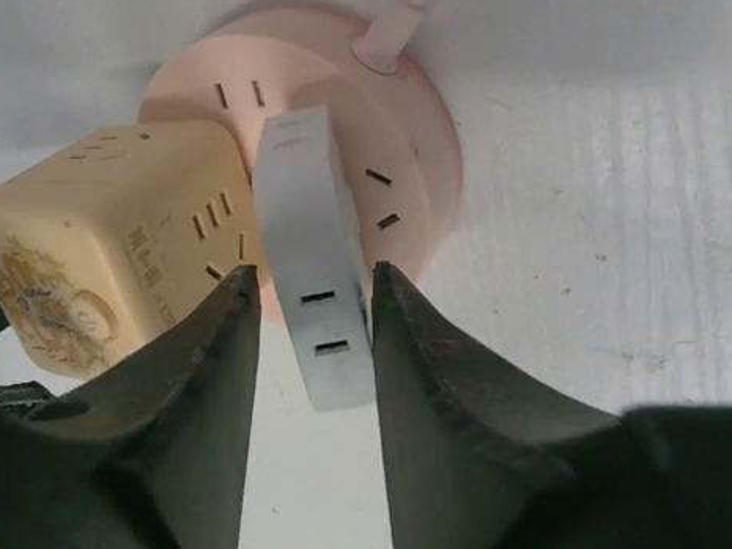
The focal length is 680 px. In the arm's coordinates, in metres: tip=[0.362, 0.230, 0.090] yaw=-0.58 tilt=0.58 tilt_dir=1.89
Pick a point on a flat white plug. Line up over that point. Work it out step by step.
Flat white plug: at (310, 206)
Spot straight below the gripper: (321, 268)
Error right in the picture ≈ -0.003 m
Error up in the picture ≈ 0.014 m
Picture right, in the arm's axes = (cos(yaw), sin(yaw)) = (cos(-0.58), sin(-0.58)) = (0.836, -0.548)
Picture up, in the arm's axes = (-sin(yaw), cos(yaw)) = (0.548, 0.836)
Move = error right * picture right + error up * picture up = -0.003 * (0.836, -0.548) + 0.014 * (0.548, 0.836) = (0.005, 0.013) m
Target = tip + move = (0.362, 0.230) + (0.005, 0.013) = (0.367, 0.243) m
Distance to move = sqrt(0.005^2 + 0.013^2) = 0.014 m
Lined up to begin with (within 0.02 m)? 0.014 < 0.02, so yes
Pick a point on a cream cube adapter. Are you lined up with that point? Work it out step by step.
Cream cube adapter: at (101, 246)
Spot straight below the gripper: (321, 268)
Error right in the picture ≈ -0.047 m
Error up in the picture ≈ 0.003 m
Picture right, in the arm's axes = (cos(yaw), sin(yaw)) = (cos(-0.58), sin(-0.58)) = (0.836, -0.548)
Picture up, in the arm's axes = (-sin(yaw), cos(yaw)) = (0.548, 0.836)
Move = error right * picture right + error up * picture up = -0.047 * (0.836, -0.548) + 0.003 * (0.548, 0.836) = (-0.038, 0.028) m
Target = tip + move = (0.362, 0.230) + (-0.038, 0.028) = (0.324, 0.258) m
Distance to move = sqrt((-0.038)^2 + 0.028^2) = 0.047 m
Lined up (within 0.02 m)? 0.047 >= 0.02, so no
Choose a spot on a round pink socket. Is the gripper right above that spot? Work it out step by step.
Round pink socket: at (414, 136)
Spot straight below the gripper: (321, 268)
Error right in the picture ≈ 0.001 m
Error up in the picture ≈ 0.011 m
Picture right, in the arm's axes = (cos(yaw), sin(yaw)) = (cos(-0.58), sin(-0.58)) = (0.836, -0.548)
Picture up, in the arm's axes = (-sin(yaw), cos(yaw)) = (0.548, 0.836)
Move = error right * picture right + error up * picture up = 0.001 * (0.836, -0.548) + 0.011 * (0.548, 0.836) = (0.007, 0.009) m
Target = tip + move = (0.362, 0.230) + (0.007, 0.009) = (0.369, 0.239) m
Distance to move = sqrt(0.007^2 + 0.009^2) = 0.011 m
Lined up (within 0.02 m)? 0.011 < 0.02, so yes
